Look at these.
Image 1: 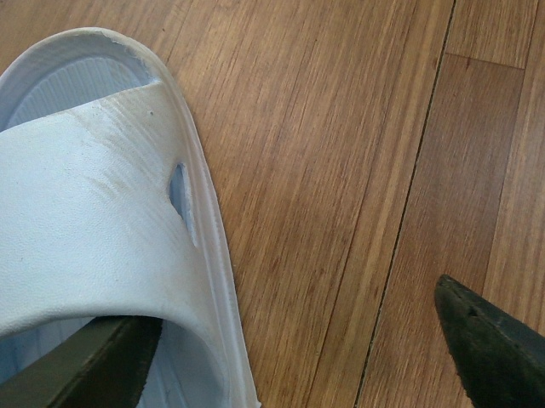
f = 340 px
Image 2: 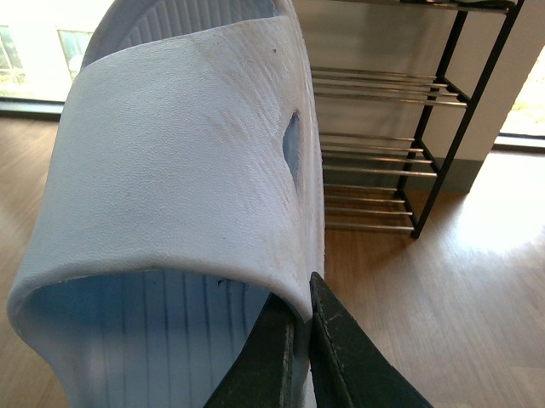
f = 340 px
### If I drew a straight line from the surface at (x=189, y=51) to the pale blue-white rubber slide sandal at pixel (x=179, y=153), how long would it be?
1.2 inches

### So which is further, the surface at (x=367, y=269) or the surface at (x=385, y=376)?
the surface at (x=367, y=269)

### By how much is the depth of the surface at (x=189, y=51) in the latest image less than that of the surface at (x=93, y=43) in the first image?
2.4 inches

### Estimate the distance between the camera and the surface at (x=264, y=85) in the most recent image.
3.5 inches

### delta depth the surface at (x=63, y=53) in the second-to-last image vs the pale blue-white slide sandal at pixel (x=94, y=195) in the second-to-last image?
2.4 inches

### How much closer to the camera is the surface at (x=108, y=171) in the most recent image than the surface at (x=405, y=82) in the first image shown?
3.1 inches

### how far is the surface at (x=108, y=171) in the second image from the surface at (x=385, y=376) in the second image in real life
2.7 inches

